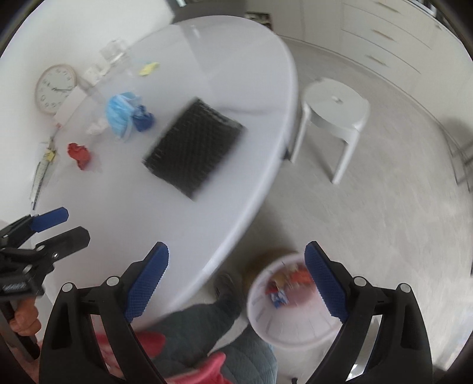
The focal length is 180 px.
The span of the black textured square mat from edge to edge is 4.6 inches.
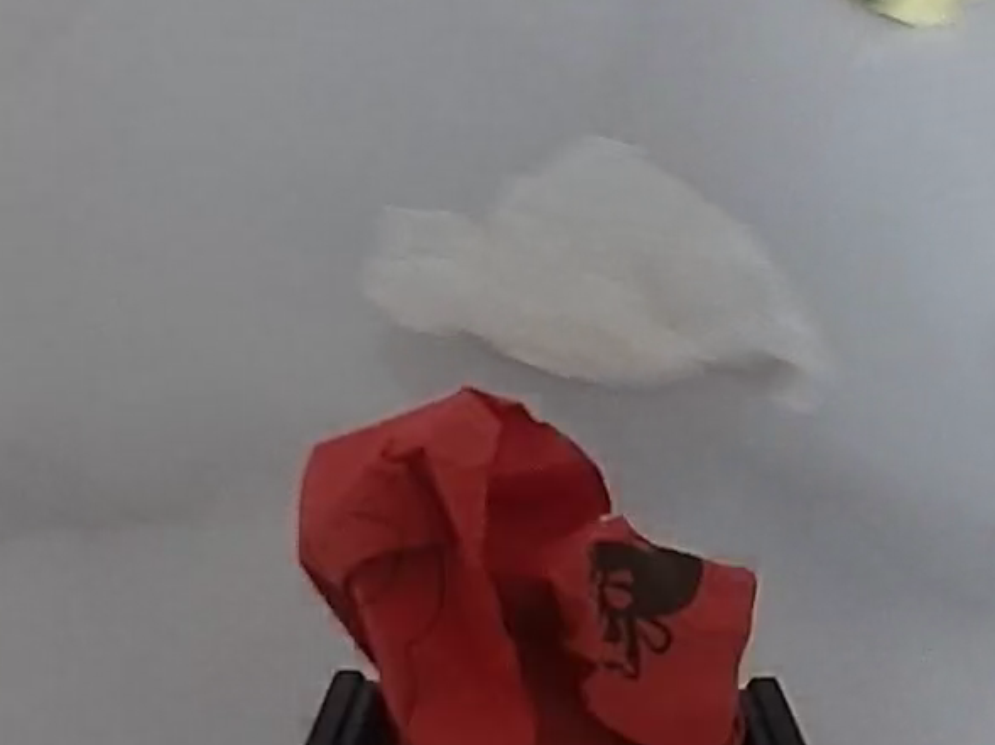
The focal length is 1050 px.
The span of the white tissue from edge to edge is 4.4 inches.
